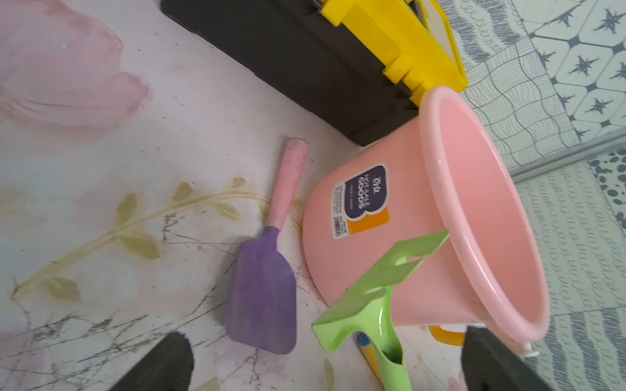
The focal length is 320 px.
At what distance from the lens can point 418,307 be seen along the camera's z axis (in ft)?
0.899

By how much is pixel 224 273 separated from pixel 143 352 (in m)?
0.077

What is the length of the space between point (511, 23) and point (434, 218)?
0.516 m

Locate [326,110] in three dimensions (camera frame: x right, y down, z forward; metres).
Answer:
(0.020, -0.111, 0.438)

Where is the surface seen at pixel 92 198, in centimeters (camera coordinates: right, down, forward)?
(-15.3, 0.1, 23.4)

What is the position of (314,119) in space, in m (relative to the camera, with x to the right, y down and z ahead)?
(0.003, -0.102, 0.451)

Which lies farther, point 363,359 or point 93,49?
point 363,359

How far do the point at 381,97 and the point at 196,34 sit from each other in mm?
224

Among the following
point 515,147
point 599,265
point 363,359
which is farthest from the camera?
point 515,147

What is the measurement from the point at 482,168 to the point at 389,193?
18.0cm

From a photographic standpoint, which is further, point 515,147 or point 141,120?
point 515,147

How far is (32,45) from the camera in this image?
9.21 inches

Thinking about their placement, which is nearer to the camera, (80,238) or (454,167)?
(80,238)

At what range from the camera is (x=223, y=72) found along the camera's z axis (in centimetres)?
35.7

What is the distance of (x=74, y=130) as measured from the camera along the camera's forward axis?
0.238 m

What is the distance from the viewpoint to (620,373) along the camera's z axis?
24.24 inches

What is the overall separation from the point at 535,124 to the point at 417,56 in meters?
0.571

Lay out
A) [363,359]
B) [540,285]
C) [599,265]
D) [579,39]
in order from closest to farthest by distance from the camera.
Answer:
[540,285]
[363,359]
[579,39]
[599,265]

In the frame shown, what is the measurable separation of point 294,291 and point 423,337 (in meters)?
0.258

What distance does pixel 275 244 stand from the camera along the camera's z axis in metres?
0.325

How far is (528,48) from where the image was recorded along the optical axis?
580 mm

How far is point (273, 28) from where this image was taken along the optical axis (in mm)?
325

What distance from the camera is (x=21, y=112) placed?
22.0cm
